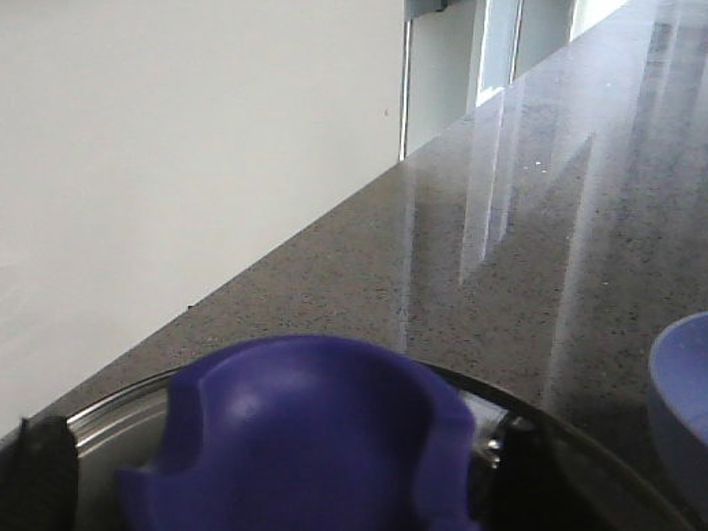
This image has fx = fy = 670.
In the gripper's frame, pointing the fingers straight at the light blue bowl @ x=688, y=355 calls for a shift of 21.6 centimetres to the right and 9.4 centimetres down.
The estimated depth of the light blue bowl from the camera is 36.2 centimetres.
